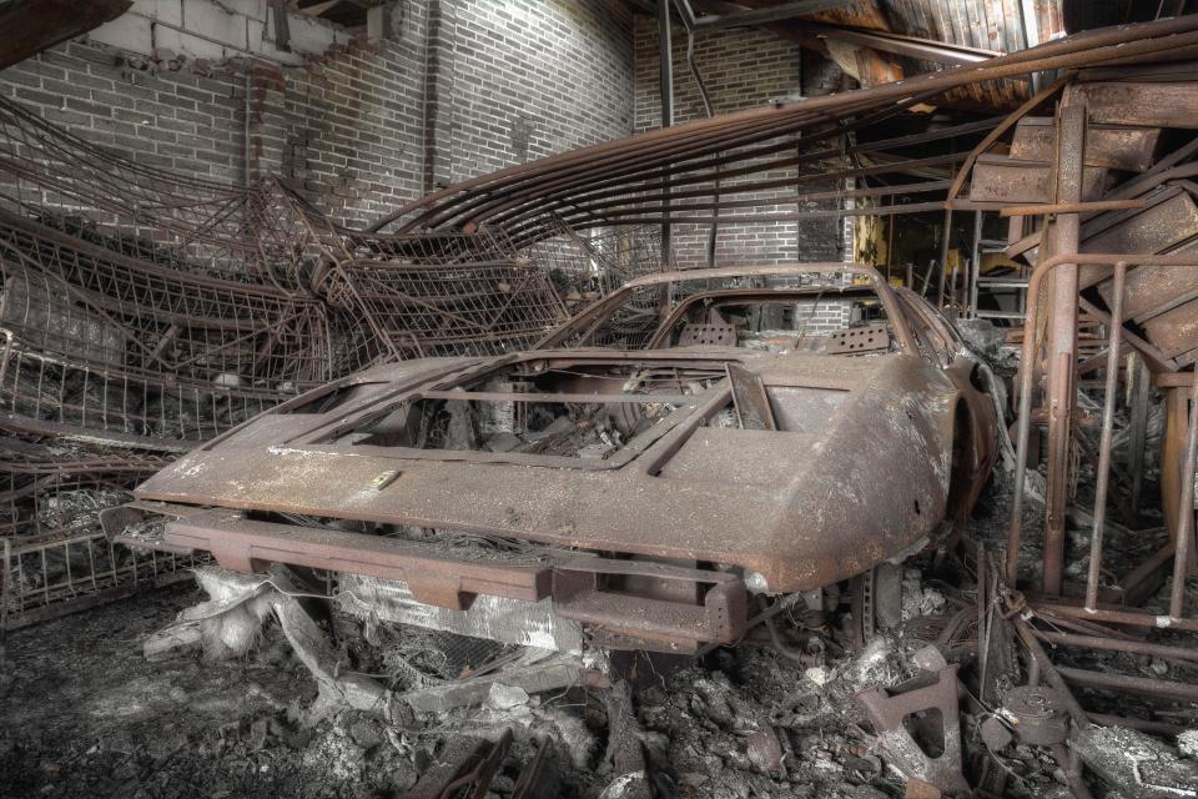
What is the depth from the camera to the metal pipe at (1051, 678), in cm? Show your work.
Edge pixels: (1015, 622), (1085, 726)
Physical size parallel to the image plane ≈ 39.9 cm
Size in pixels = √((1085 - 1015)² + (726 - 622)²) = 125 px
Focal length ≈ 760 px
Distance = focal length × physical size / size in pixels = 760 × 39.9 / 125 = 242.6 cm
